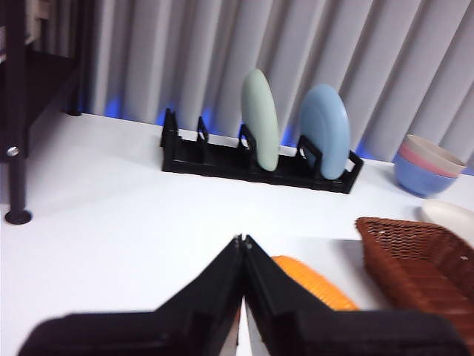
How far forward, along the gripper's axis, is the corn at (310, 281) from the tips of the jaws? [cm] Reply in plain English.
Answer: I'd say 19.5 centimetres.
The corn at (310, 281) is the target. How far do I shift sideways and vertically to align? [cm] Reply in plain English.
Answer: That's 7.5 centimetres to the right and 16.6 centimetres down.
